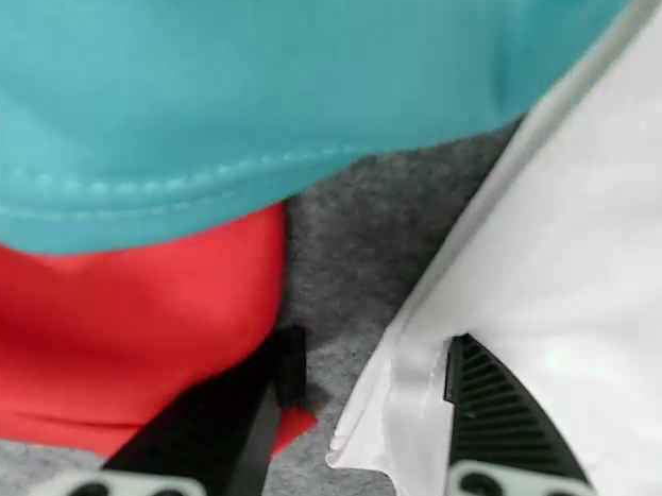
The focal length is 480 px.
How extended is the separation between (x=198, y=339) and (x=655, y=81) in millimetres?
82

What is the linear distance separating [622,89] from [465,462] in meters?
0.061

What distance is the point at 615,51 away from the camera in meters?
0.066

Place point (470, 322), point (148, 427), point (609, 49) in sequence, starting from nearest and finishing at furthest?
1. point (609, 49)
2. point (148, 427)
3. point (470, 322)

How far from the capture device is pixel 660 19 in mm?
64

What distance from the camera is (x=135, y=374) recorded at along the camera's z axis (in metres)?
0.085

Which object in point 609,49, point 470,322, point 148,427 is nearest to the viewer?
point 609,49

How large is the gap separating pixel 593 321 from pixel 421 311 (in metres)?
0.037

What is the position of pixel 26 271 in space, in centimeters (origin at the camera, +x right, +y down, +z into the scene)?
(-5.1, 0.4, 8.0)

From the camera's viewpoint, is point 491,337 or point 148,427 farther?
point 491,337

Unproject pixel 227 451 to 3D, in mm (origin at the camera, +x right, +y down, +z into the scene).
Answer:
(-17, 34, 82)

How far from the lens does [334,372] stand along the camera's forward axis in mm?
121

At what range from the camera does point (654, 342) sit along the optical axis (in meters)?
0.111

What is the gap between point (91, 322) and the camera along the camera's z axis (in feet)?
0.276

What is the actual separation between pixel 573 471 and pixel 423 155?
2.14 inches

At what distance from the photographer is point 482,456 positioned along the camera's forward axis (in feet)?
0.263

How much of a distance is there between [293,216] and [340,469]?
0.362 ft

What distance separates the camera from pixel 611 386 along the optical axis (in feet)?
0.406

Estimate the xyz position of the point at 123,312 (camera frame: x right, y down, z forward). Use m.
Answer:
(-0.036, 0.011, 0.084)

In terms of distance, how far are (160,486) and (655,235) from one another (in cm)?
9.4

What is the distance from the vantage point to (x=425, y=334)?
0.110m

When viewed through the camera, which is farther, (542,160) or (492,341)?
(492,341)

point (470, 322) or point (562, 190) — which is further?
point (470, 322)
